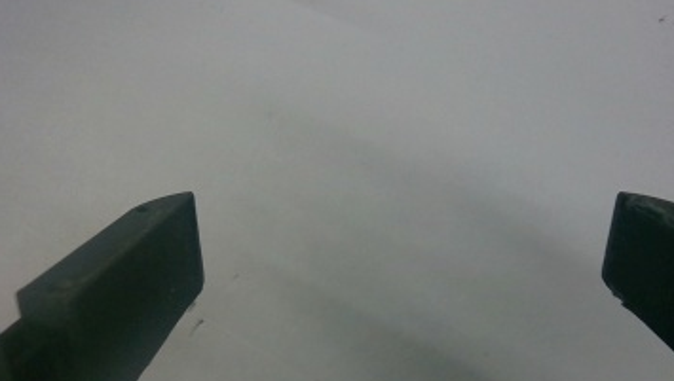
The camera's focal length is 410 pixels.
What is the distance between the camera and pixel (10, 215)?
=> 15.2 cm.
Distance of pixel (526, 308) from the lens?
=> 13.6 cm.
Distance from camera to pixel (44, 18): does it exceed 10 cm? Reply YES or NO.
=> YES.
